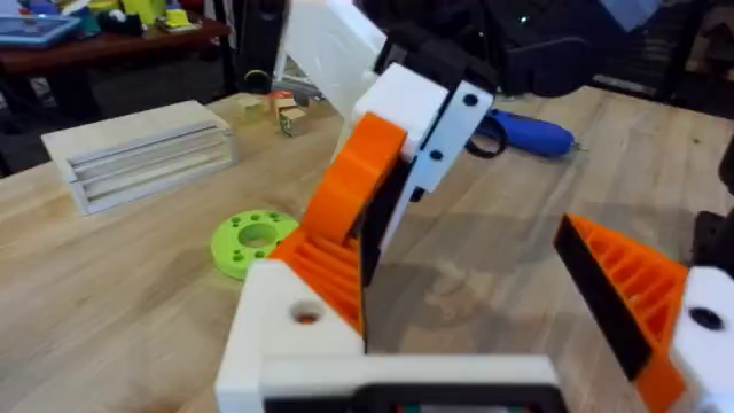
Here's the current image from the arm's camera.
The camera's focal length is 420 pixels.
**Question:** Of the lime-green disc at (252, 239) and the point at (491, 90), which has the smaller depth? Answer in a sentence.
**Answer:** That's the point at (491, 90).

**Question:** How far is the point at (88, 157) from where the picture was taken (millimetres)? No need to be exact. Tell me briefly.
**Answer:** Roughly 454 mm.

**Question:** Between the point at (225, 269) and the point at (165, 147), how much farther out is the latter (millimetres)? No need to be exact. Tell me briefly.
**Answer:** Close to 118 mm.

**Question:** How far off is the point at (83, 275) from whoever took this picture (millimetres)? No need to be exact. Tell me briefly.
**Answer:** Around 381 mm.

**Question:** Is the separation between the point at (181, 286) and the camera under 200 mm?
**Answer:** No

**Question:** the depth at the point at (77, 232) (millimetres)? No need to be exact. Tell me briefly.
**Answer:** 428 mm from the camera.

